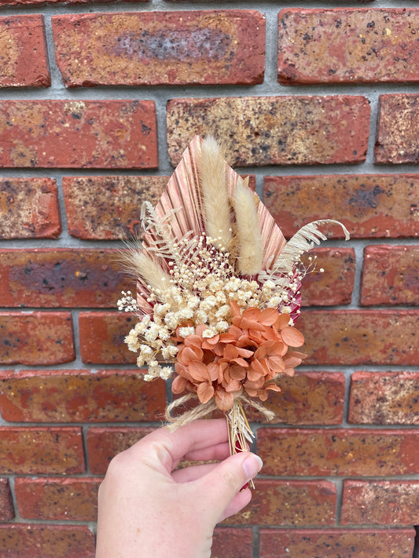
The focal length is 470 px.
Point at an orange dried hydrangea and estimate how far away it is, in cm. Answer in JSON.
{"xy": [238, 358], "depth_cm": 33.2}
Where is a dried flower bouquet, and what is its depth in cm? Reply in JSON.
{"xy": [217, 291], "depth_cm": 34.3}
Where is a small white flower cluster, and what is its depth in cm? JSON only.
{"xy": [196, 302], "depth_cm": 33.9}
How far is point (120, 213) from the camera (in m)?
0.443
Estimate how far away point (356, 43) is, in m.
0.409
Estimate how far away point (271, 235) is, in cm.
37.6
